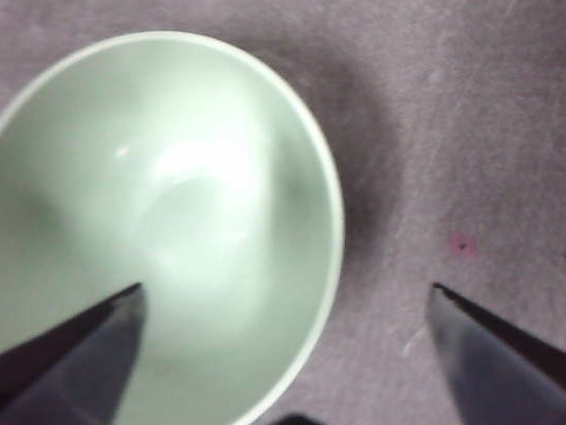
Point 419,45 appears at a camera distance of 0.196 meters.
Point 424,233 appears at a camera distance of 0.187 meters.
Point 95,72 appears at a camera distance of 0.170 meters.
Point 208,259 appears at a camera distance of 0.203 meters.
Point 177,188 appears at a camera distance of 0.209 meters.
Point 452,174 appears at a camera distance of 0.187 meters.
